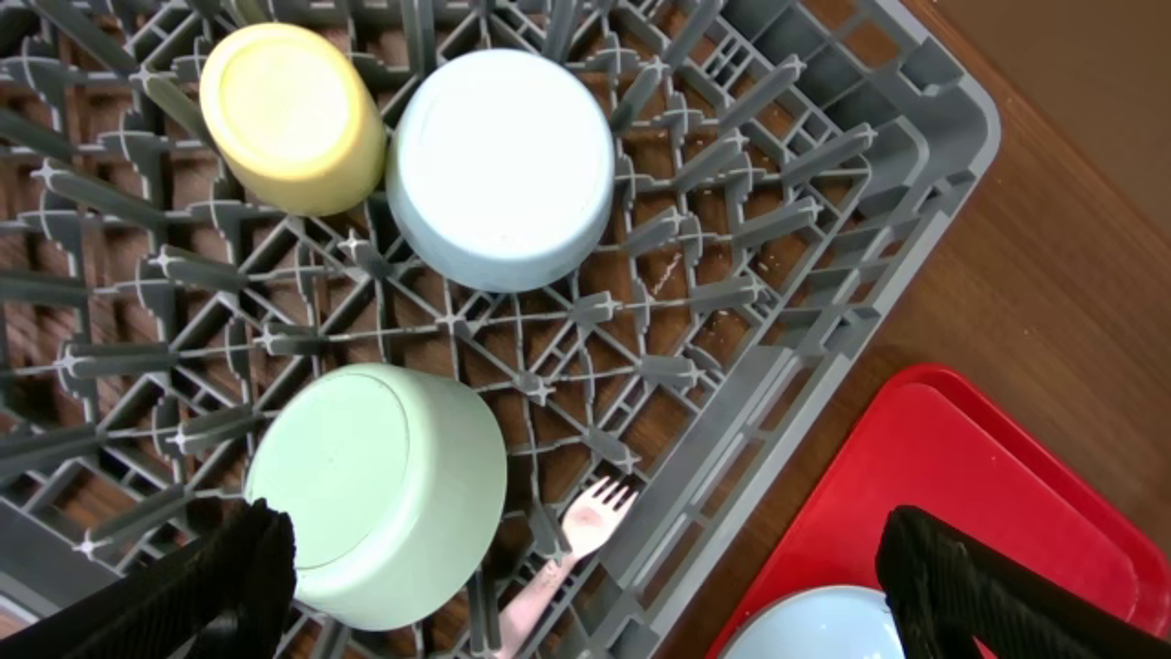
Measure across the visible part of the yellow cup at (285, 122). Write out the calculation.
Physical size ~ 5.8 cm
Opposite edges: (222, 154), (363, 84)
Size in the image = sqrt((363 - 222)**2 + (154 - 84)**2) = 157 px
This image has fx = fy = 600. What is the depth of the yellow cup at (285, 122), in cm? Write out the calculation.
Depth = focal length * physical size / size in the image = 600 * 5.8 / 157 = 22.2 cm
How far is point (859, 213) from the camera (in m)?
0.395
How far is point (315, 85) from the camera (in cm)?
22.1
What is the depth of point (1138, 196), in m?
0.455
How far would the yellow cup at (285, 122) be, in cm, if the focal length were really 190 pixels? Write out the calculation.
Depth = focal length * physical size / size in the image = 190 * 5.8 / 157 = 7.0 cm
